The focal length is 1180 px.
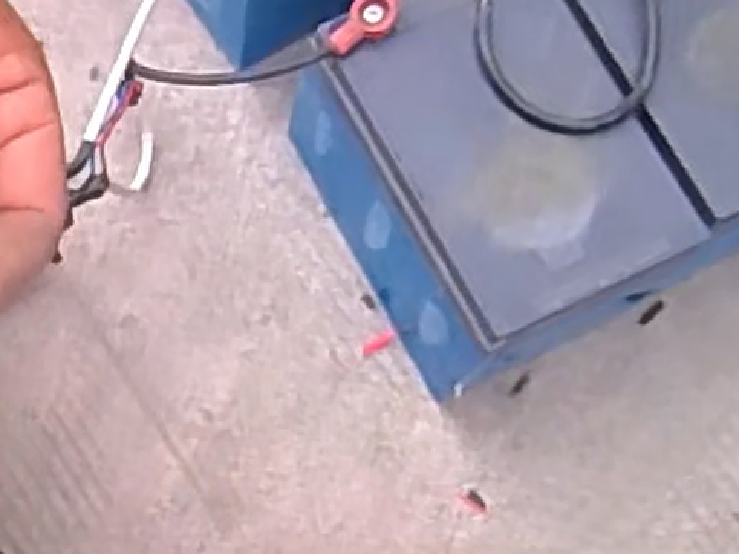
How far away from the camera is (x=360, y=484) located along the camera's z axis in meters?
0.536

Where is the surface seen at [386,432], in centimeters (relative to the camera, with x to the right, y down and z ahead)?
(0.6, 7.1, 54.7)

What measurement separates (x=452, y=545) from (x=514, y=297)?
12.9cm

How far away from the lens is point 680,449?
56.9 cm

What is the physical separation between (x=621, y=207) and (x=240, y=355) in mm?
175

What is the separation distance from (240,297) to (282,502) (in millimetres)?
98

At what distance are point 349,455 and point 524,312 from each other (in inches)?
4.60

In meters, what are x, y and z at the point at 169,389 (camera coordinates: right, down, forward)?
(-0.092, 0.052, 0.535)

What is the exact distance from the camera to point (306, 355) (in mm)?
552

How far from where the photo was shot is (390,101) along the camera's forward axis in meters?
0.494

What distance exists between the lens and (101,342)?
1.761 ft

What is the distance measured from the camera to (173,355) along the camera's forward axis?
541mm

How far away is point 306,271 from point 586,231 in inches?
5.44

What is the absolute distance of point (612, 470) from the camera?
56.1 cm

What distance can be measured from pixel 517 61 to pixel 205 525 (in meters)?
0.236

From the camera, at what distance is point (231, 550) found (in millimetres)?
517

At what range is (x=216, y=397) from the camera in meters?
0.538

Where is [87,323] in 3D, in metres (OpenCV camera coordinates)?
(-0.130, 0.021, 0.538)
